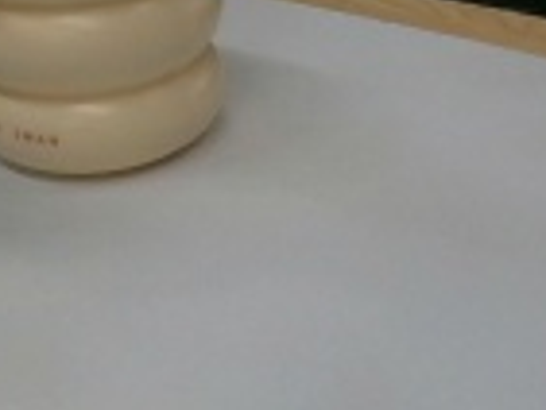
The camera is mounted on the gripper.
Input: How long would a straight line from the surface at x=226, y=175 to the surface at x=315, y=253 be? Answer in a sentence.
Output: The distance from the surface at x=226, y=175 to the surface at x=315, y=253 is 5.7cm.
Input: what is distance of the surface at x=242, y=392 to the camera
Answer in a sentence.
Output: The surface at x=242, y=392 is at a depth of 22.0cm.
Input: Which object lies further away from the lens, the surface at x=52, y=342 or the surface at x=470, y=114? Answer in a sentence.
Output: Of the surface at x=52, y=342 and the surface at x=470, y=114, the one sitting further away is the surface at x=470, y=114.
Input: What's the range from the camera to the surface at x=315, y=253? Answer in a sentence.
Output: Judging by eye, the surface at x=315, y=253 is 27.3cm from the camera.
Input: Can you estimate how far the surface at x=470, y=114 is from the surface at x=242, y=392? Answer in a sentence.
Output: A straight line from the surface at x=242, y=392 to the surface at x=470, y=114 would be 17.9cm long.
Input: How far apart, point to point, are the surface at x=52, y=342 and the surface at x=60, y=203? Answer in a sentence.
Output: The surface at x=52, y=342 and the surface at x=60, y=203 sit about 7.5cm from each other.
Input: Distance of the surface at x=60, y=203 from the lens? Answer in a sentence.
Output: The camera is separated from the surface at x=60, y=203 by 29.9cm.
